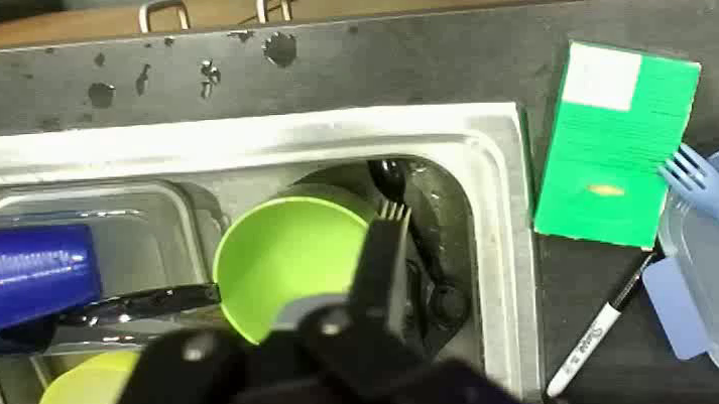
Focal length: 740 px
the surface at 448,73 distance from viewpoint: 0.464 m
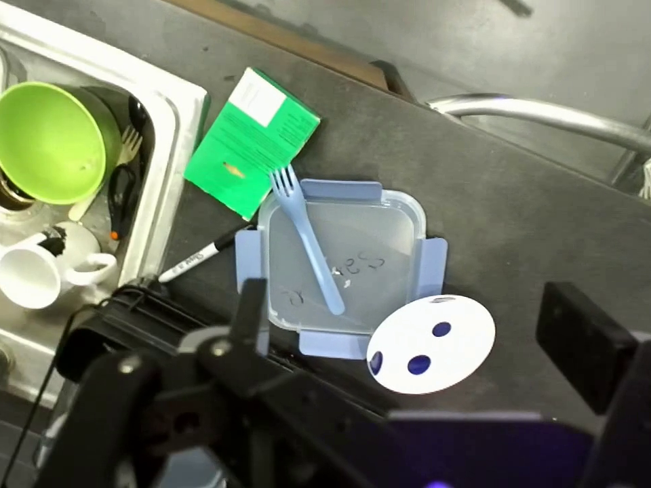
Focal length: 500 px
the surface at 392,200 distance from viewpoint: 0.480 m
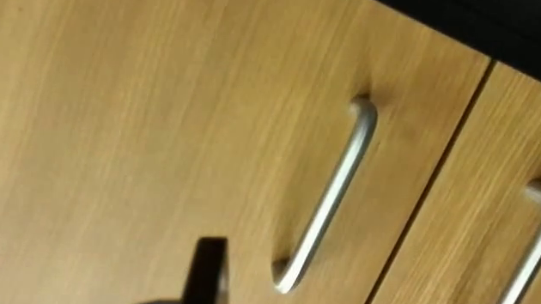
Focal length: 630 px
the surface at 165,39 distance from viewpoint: 0.304 m
